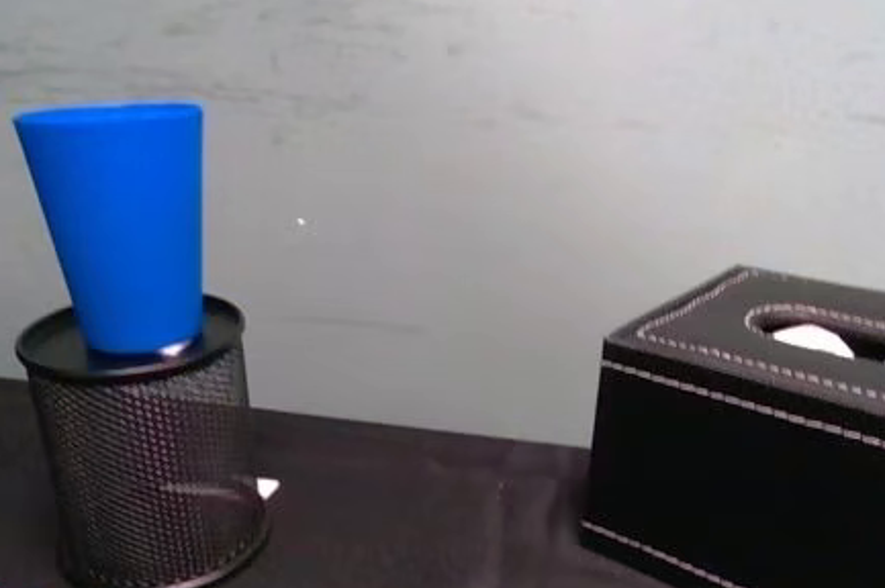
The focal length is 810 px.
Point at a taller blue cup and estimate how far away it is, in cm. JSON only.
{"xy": [117, 168], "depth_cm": 25.6}
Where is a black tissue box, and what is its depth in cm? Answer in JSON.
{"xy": [843, 499], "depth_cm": 26.0}
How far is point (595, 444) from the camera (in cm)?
31.9
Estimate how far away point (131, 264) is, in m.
0.27
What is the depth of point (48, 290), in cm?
82.3
